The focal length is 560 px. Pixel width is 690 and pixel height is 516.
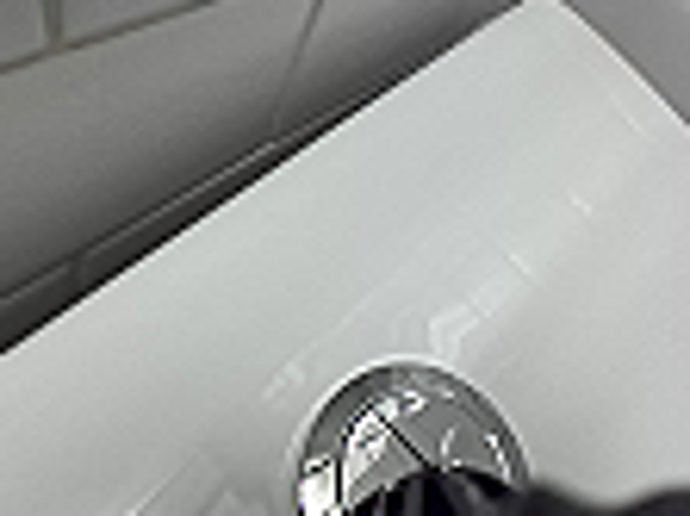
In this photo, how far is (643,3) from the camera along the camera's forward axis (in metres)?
0.361

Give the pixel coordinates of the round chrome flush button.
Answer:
[407, 432]

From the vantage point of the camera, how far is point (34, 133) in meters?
0.188

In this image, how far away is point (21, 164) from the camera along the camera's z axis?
0.191 metres

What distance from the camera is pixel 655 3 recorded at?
0.359m

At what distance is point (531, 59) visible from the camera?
39.0cm

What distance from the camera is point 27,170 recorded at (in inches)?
7.71
